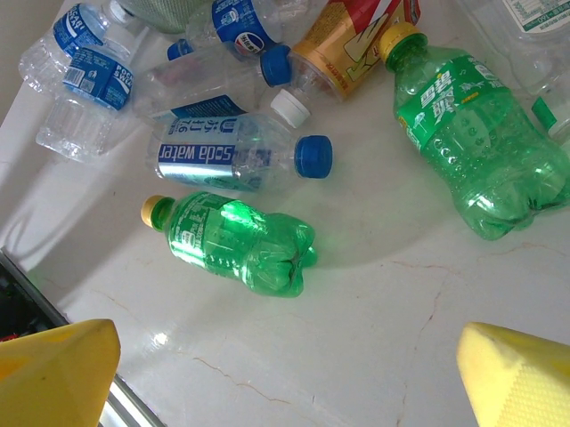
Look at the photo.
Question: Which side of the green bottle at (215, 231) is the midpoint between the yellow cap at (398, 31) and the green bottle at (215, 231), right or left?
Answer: right

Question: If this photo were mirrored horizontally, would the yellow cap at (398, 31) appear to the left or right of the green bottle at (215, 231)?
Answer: left

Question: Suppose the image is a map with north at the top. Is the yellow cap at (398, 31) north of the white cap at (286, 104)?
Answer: yes

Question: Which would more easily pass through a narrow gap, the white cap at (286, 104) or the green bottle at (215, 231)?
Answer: the white cap

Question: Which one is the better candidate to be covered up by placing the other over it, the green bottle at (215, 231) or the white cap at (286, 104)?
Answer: the white cap

